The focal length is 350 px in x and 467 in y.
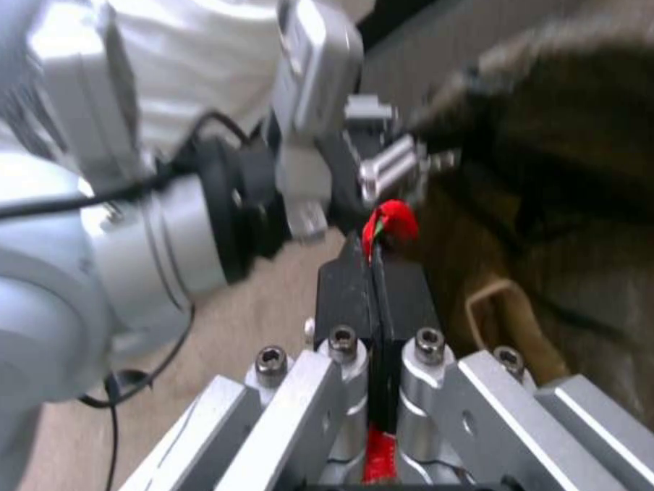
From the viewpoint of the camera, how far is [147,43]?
549mm

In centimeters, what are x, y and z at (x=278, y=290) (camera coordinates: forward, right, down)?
(83.6, -11.6, 8.1)

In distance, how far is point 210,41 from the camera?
22.36 inches

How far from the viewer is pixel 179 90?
0.59 meters

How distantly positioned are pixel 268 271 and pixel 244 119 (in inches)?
11.62

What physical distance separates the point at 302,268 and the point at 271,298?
90 mm

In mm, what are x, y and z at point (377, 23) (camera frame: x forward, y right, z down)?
(709, 103, -341)

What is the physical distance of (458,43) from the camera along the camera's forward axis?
786 mm

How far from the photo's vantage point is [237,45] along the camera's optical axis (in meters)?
0.58

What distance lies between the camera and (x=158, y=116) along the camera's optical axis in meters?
0.61

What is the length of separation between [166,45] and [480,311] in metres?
0.56

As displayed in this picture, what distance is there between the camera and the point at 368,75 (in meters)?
0.76

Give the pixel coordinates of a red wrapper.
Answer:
(389, 221)

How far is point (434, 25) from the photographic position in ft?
2.44
